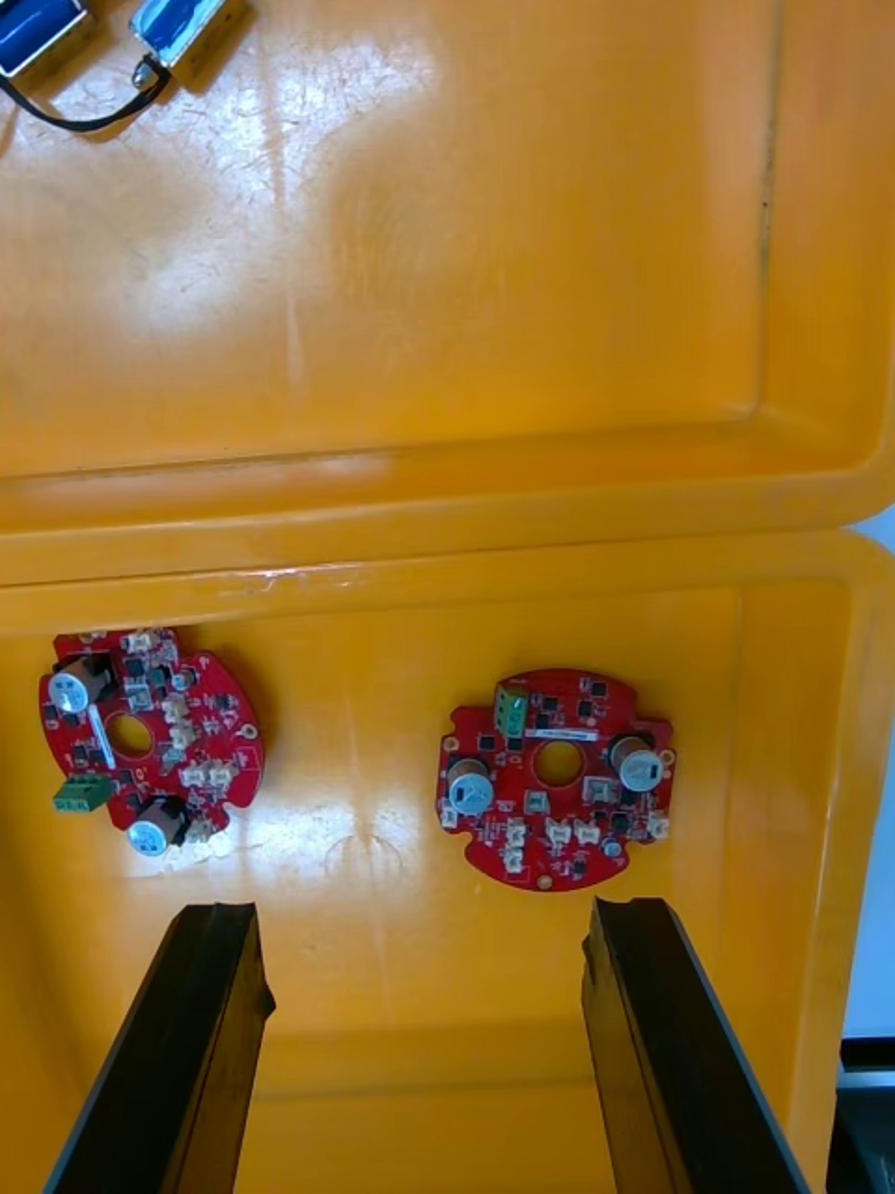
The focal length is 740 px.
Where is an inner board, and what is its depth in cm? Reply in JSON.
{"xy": [552, 780], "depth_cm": 28.6}
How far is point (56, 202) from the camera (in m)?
0.227
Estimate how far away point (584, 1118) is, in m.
0.339
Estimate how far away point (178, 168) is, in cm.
22.4
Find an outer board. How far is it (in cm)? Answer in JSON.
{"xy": [150, 741], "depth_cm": 28.2}
